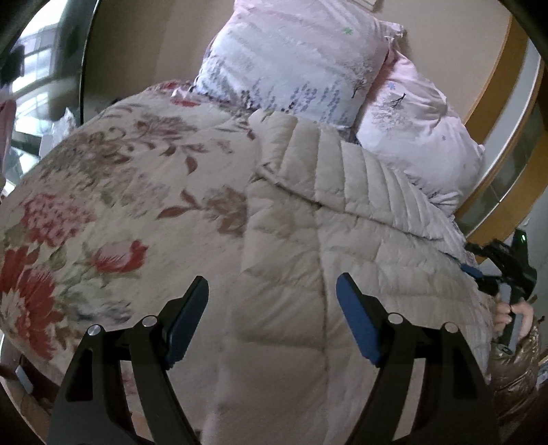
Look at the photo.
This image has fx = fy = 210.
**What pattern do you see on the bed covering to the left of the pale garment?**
It has a floral pattern with red flowers and brownish leaves on a pale background.

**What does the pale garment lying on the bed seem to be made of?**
It seems to be made of soft, padded fabric.

**Could you tell me how far apart the spot at pixel 302,294 and the floral quilt at pixel 103,205 really are? In mm, please.**
about 186 millimetres

**How much distance separates the camera from the floral quilt at pixel 103,205? In mm, please.**
about 141 millimetres

**the depth at the spot at pixel 193,252? In mm, please.**
about 158 millimetres

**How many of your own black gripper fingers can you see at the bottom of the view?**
Two

